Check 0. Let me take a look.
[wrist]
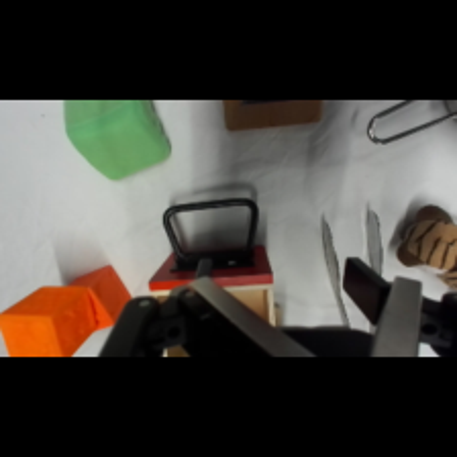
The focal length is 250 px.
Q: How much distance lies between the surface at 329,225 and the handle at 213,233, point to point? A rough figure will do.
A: approx. 6 inches
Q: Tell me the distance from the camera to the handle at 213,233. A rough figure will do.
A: approx. 12 inches
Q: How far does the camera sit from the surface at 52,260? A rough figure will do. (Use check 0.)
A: approx. 13 inches
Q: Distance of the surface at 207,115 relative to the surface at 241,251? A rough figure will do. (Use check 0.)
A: approx. 6 inches
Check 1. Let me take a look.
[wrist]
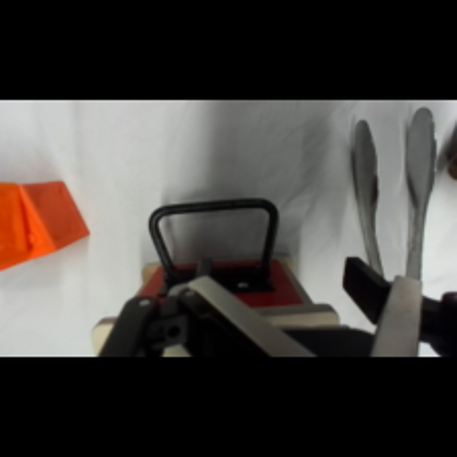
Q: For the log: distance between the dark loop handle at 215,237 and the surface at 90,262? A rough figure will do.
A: approx. 5 inches
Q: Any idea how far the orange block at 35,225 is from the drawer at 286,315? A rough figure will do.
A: approx. 8 inches
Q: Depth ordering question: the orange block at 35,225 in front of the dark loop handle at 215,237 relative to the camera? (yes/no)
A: yes
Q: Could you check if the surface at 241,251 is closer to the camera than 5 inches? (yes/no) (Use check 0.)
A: no
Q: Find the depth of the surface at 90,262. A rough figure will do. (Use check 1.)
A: approx. 10 inches
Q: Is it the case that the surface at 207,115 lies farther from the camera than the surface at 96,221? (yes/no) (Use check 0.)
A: no
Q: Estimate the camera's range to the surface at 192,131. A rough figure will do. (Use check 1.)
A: approx. 9 inches
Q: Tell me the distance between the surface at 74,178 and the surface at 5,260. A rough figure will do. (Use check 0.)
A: approx. 6 inches
